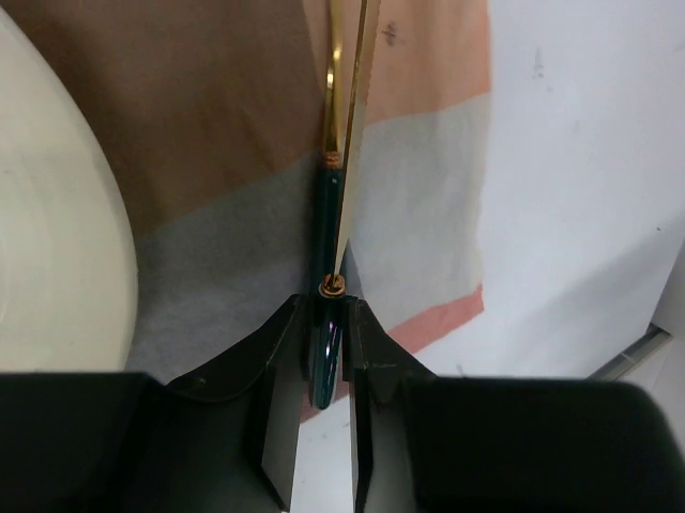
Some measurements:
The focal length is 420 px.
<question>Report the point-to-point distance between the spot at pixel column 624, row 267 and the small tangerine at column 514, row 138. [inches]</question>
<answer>Can't see any small tangerine</answer>
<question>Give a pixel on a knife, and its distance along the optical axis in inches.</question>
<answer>column 354, row 139, 5.7 in</answer>
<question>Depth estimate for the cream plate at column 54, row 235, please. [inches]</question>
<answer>4.3 in</answer>
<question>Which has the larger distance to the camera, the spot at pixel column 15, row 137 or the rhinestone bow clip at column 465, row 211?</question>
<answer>Can't see any rhinestone bow clip</answer>
